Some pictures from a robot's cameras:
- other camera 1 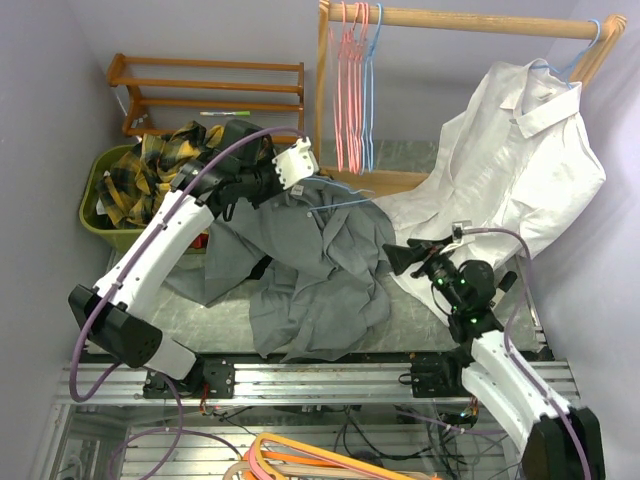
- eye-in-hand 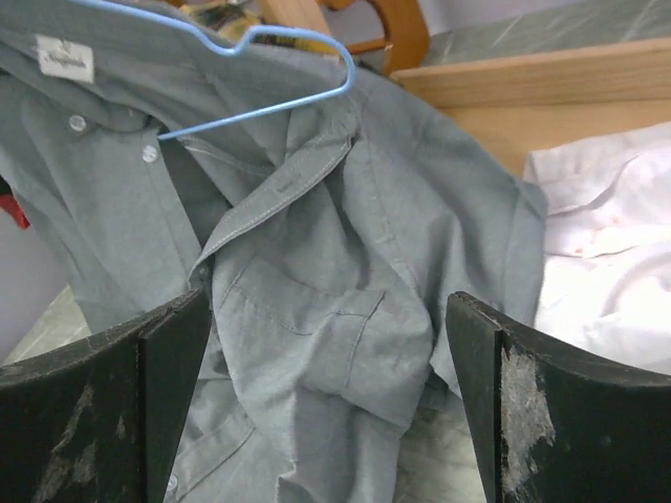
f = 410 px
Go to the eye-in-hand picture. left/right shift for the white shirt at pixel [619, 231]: Right: 17 centimeters.
